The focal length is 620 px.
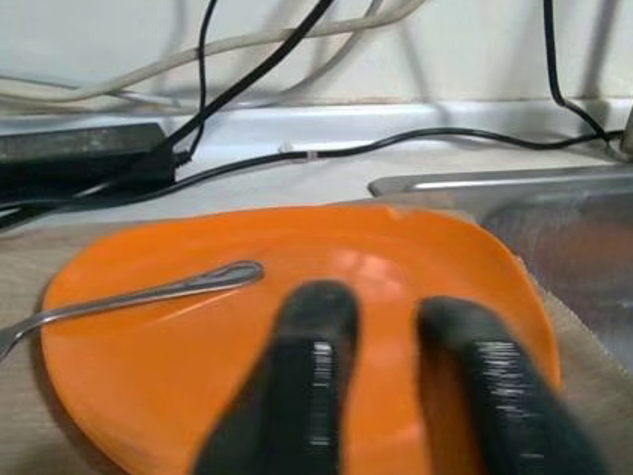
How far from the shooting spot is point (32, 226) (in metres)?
0.376

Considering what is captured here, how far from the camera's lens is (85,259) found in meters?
0.313

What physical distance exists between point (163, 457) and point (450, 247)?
0.199 m

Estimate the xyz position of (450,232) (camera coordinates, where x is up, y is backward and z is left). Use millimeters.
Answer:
(2, -354, -78)

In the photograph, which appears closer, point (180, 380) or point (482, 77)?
point (180, 380)

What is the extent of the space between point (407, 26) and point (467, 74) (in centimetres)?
7.3

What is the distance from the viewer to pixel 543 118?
54.8 centimetres

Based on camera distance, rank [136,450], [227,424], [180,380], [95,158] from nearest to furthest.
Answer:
1. [227,424]
2. [136,450]
3. [180,380]
4. [95,158]

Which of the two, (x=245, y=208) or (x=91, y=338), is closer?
(x=91, y=338)

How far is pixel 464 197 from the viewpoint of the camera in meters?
0.438

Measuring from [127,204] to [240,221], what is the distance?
0.306 ft

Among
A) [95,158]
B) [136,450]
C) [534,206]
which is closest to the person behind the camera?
[136,450]

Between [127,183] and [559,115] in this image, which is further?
[559,115]

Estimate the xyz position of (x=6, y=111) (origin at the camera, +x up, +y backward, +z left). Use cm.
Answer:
(8.6, -42.7, 21.2)

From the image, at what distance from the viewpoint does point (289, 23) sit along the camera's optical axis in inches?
18.05

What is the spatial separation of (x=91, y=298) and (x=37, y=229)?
0.296 feet

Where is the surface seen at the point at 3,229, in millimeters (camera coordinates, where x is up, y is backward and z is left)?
(4, -366, 184)

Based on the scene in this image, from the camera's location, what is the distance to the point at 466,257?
336 mm

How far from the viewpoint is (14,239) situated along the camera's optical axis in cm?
33.9

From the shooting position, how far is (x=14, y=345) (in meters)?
0.264

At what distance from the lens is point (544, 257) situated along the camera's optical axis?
48.6 centimetres

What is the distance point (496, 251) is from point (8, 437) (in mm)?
246

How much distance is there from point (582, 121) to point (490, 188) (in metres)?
0.168
